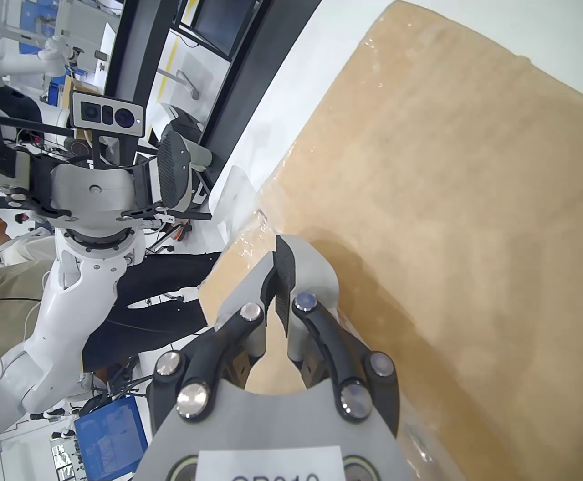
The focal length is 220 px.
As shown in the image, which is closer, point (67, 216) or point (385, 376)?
point (385, 376)

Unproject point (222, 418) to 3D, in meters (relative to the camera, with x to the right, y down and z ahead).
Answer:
(-0.016, 0.044, 0.055)

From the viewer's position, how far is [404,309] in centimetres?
9.3

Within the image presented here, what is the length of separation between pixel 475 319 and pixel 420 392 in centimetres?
3.8

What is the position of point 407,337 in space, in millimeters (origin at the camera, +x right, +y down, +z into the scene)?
(51, 40, 92)

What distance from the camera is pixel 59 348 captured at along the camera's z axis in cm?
31.2

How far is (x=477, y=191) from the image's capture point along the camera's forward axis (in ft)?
0.244

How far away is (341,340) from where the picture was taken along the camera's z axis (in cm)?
7.1

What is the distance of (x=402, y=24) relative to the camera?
0.282 ft

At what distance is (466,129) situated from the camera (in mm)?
76

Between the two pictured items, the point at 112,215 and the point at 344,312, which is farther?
the point at 112,215

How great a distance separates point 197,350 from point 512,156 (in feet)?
0.397

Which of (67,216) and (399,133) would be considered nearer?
(399,133)

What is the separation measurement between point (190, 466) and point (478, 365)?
0.095 metres

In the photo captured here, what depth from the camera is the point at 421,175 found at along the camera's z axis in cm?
8.7

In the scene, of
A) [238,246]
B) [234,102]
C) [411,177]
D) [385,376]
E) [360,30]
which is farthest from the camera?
[234,102]

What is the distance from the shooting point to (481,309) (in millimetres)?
75

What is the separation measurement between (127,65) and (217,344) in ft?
2.351

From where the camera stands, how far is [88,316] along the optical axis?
310 mm

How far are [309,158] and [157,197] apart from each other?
0.416 ft

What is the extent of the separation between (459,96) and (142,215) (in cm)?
21.7

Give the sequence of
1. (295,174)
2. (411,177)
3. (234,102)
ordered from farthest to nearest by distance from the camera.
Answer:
(234,102) → (295,174) → (411,177)

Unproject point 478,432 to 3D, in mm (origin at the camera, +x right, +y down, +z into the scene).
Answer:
(71, 70, 74)
